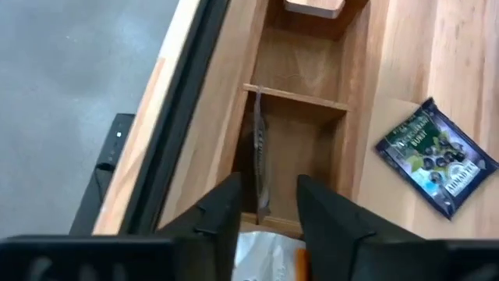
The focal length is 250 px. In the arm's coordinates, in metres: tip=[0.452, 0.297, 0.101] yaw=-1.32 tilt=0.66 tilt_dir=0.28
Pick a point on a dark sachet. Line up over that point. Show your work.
Dark sachet: at (426, 148)
Where the gripper would land: (269, 200)
Offset right in the image ≈ 0.126 m
Offset up in the image ≈ 0.039 m
Image right, in the arm's axes = (cos(yaw), sin(yaw)) = (cos(-1.32), sin(-1.32)) = (0.248, -0.969)
Image up, in the arm's axes = (-sin(yaw), cos(yaw)) = (0.969, 0.248)
Move = offset right · image right + offset up · image up = 0.126 · (0.248, -0.969) + 0.039 · (0.969, 0.248) = (0.069, -0.112) m
Goal = tip + move = (0.452, 0.297) + (0.069, -0.112) = (0.521, 0.185) m
Length of the move = √(0.069² + (-0.112)²) = 0.132 m
Already lined up (within 0.02 m)? 0.132 ≥ 0.02, so no
